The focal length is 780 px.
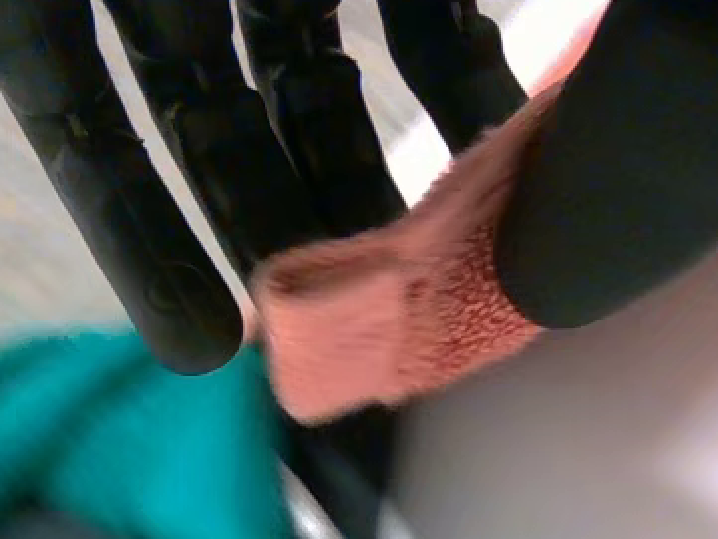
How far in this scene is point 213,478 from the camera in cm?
21.8

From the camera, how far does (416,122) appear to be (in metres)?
0.70

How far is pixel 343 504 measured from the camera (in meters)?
0.29

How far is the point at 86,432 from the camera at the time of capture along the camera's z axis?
0.22m

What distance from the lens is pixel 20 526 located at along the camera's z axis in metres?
0.21

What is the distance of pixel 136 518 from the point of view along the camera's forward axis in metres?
0.21

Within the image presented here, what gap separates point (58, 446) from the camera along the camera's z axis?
220 millimetres

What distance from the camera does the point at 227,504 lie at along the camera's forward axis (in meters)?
0.21
